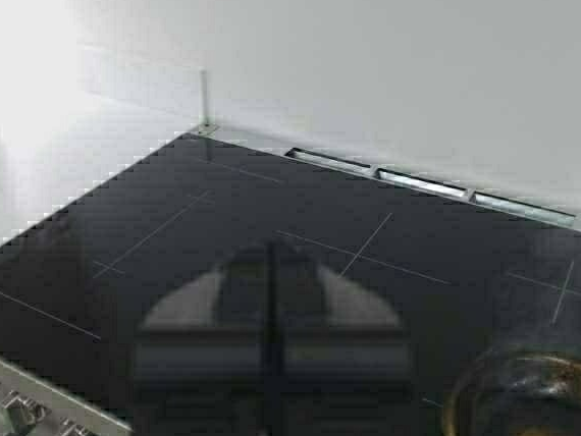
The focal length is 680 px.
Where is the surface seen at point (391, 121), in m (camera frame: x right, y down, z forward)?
(0.131, -0.125, 0.884)

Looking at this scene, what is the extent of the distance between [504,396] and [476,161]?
0.357 meters

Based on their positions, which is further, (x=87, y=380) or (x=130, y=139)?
(x=130, y=139)

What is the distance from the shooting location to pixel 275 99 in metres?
0.951

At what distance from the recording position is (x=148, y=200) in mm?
863

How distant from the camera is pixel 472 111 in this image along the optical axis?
2.710ft

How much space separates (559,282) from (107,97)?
2.447 ft

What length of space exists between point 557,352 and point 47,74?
0.916 m

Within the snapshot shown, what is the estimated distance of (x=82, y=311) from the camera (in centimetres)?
68.4

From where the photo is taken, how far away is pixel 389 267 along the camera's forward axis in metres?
0.741

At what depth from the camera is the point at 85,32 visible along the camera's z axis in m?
1.056

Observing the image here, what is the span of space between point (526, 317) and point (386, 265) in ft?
0.505

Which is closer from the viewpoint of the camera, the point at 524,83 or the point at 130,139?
the point at 524,83

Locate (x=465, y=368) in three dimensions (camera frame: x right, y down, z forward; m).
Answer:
(0.157, 0.135, 0.610)

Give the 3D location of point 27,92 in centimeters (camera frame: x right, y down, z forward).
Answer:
(-45.6, -21.8, 117.6)

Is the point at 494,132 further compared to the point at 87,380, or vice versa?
the point at 494,132

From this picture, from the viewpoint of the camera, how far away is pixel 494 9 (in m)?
0.753

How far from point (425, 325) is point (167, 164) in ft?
1.468

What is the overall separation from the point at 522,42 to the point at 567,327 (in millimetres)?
316

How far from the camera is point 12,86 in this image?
46.31 inches

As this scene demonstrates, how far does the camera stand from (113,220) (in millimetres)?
823

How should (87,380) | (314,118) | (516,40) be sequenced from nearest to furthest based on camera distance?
(87,380) → (516,40) → (314,118)

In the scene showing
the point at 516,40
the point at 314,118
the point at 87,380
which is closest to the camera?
the point at 87,380
